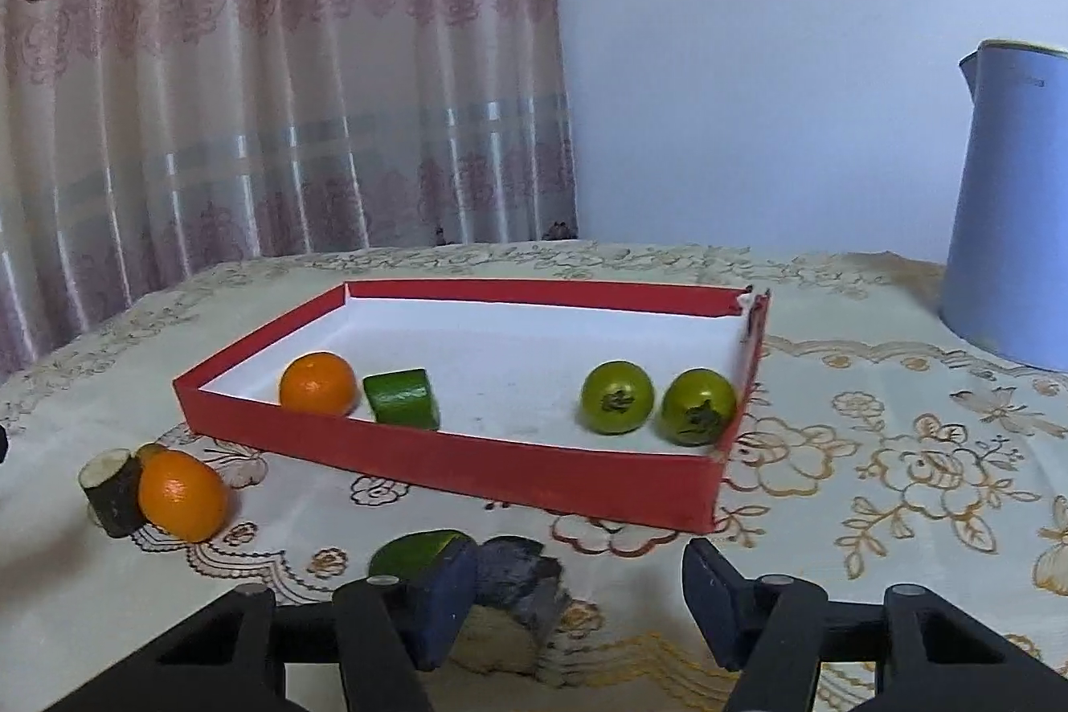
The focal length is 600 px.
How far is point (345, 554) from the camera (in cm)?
22.2
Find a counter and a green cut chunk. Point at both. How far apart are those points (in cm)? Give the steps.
Counter: at (947, 516), depth ≈ 21.4 cm
Green cut chunk: at (403, 397), depth ≈ 27.5 cm
Difference across the image ≈ 24.3 cm
Depth difference = 27.5 − 21.4 = 6.1 cm
Straight-line distance = √(difference across the image² + depth difference²) = √(24.3² + 6.1²) = 25.1 cm
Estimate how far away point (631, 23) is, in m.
1.04
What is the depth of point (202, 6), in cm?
64.0
